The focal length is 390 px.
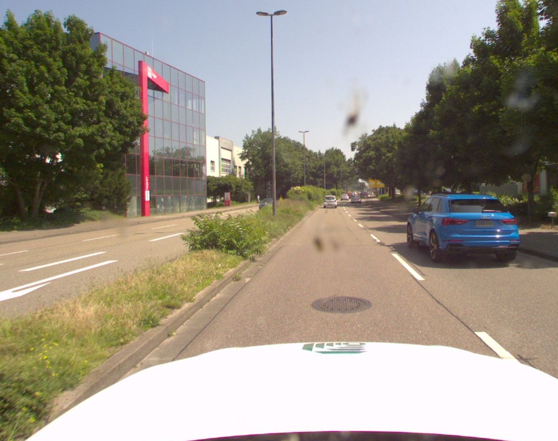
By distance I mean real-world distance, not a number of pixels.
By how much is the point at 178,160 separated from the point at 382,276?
46.7 metres

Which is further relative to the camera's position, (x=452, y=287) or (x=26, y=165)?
(x=26, y=165)

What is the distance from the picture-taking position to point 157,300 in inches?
210

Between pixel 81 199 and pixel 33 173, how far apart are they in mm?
10205

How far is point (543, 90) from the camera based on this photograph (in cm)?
975

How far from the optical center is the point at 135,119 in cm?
2807

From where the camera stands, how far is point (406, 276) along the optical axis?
7406 mm

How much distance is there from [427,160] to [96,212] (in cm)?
2584

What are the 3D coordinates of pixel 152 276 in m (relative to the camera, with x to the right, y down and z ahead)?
(-1.84, 0.81, 6.19)

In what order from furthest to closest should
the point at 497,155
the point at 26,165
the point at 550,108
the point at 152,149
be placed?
the point at 152,149 > the point at 26,165 > the point at 497,155 > the point at 550,108

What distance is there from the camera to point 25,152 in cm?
2381

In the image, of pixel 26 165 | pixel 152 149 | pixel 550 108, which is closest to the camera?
pixel 550 108

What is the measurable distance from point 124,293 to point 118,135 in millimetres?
21092

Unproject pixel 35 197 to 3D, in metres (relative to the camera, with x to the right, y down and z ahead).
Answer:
(-14.49, -1.46, 25.67)

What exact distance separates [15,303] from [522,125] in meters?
12.6

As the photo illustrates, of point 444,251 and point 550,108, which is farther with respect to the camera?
point 550,108

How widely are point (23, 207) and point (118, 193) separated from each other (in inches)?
363

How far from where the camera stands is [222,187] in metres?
65.0

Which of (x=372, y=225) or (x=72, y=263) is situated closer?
(x=72, y=263)

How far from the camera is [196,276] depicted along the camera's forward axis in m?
6.77

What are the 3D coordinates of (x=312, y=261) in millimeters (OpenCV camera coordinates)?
(856, 953, 9408)

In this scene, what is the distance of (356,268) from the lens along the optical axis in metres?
8.27

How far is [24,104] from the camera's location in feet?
68.2
